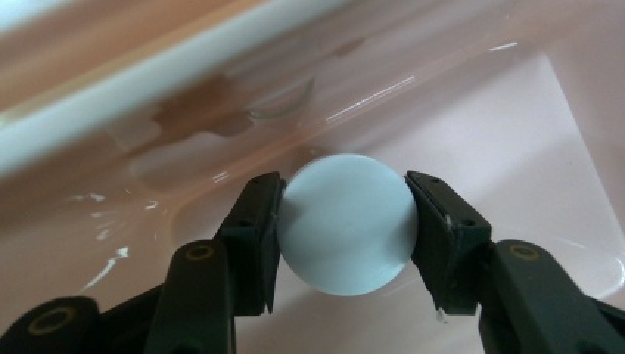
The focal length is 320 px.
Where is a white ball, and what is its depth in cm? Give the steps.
Pixel: (348, 207)
Edge pixels: (347, 155), (347, 294)
Size in pixels = 294 - 155 = 139 px
Physical size ≈ 3.9 cm
Depth = focal length × physical size / size in pixels = 320 × 3.9 / 139 = 9.0 cm
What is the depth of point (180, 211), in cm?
14.7
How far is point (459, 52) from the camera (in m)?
0.151
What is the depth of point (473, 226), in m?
0.071
